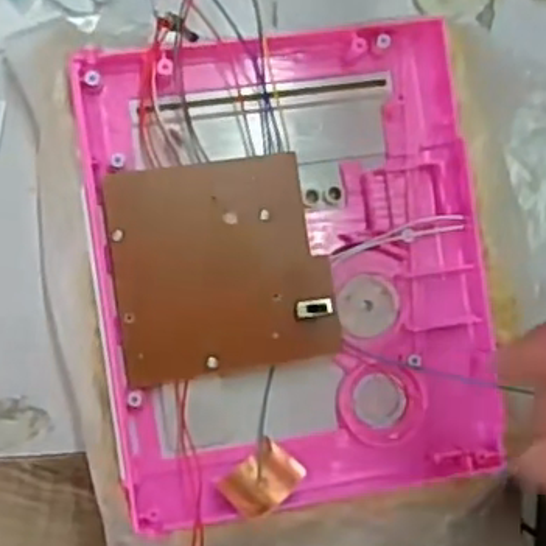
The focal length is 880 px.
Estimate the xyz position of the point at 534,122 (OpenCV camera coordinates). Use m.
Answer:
(0.107, -0.062, 0.358)

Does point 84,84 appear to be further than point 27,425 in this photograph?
No

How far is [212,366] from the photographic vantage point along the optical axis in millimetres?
305

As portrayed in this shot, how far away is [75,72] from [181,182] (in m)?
0.051

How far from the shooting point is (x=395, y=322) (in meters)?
0.319

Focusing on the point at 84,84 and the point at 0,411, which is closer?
the point at 84,84

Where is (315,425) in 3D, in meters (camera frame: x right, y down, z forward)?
(0.015, 0.055, 0.319)

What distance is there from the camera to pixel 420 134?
1.036 feet

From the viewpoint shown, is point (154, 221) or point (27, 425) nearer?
point (154, 221)

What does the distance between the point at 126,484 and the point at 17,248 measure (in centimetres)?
10.1

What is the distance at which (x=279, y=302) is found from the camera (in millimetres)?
306

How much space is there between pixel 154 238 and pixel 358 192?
0.075m

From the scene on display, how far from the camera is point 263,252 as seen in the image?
307mm

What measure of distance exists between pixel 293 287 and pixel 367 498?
0.080m

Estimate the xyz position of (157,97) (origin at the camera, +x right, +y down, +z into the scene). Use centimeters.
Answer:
(-3.9, -6.0, 29.9)

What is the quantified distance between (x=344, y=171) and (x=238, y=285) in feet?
0.190

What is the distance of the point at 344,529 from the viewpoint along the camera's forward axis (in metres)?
0.314

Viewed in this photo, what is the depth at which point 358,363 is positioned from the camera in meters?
0.318

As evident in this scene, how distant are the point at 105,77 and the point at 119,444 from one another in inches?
4.95

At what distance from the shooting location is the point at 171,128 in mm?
303

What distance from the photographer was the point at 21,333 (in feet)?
1.102
